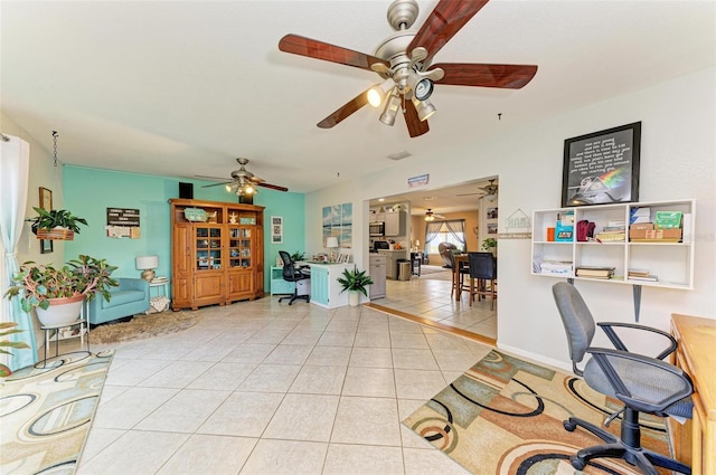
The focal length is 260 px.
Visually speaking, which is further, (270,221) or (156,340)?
(270,221)

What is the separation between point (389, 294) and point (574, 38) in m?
5.13

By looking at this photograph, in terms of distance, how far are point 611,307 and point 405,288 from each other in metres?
4.49

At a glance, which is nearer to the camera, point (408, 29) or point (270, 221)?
point (408, 29)

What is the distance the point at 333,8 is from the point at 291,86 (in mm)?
811

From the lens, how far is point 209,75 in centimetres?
194

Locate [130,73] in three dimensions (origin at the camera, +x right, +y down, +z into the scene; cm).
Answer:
(-167, -121, 190)

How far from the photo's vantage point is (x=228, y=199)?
5.76m

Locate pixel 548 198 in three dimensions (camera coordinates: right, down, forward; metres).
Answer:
(1.97, -0.41, 2.68)

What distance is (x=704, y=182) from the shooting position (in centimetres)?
193

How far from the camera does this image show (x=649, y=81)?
2.05m

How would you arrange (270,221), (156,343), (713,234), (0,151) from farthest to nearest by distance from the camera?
1. (270,221)
2. (156,343)
3. (0,151)
4. (713,234)

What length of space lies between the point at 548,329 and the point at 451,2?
300 cm

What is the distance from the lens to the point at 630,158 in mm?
2205

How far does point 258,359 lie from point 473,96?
3341 mm

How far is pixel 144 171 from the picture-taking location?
4594 mm

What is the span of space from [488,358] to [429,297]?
283 centimetres

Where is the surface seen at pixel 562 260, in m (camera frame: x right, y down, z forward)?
(2.08, 0.24, 2.64)

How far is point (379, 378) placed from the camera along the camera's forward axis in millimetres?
2422

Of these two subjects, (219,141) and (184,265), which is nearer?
(219,141)

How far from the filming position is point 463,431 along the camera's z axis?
176cm

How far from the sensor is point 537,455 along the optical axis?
1570mm

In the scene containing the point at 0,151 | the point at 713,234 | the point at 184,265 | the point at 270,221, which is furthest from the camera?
the point at 270,221
